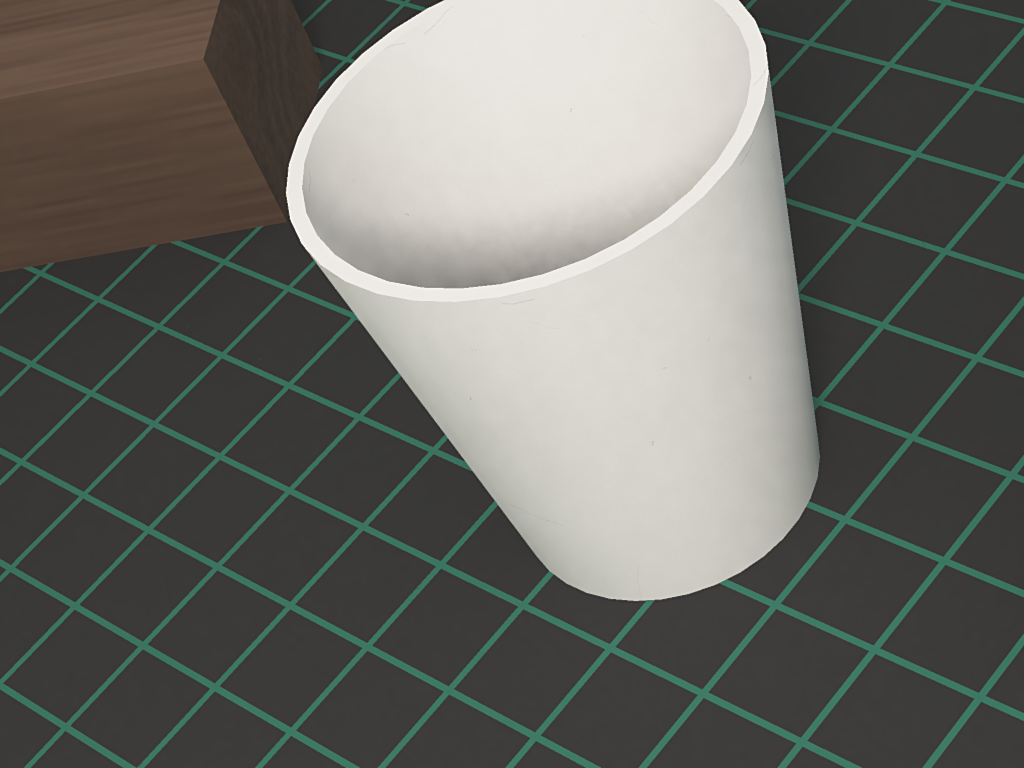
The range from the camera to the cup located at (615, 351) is 420 mm.
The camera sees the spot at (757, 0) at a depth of 599 mm.
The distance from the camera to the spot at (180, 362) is 574 mm.
